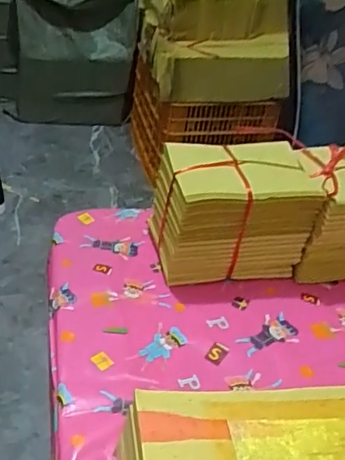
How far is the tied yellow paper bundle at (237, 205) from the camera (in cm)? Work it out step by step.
Edge pixels: (152, 200), (325, 199)
Actual size ≈ 21.5 cm
Size in pixels = √((325 - 152)² + (200 - 199)²) = 173 px
Focal length ≈ 520 px
Distance = focal length × actual size / size in pixels = 520 × 21.5 / 173 = 64.6 cm
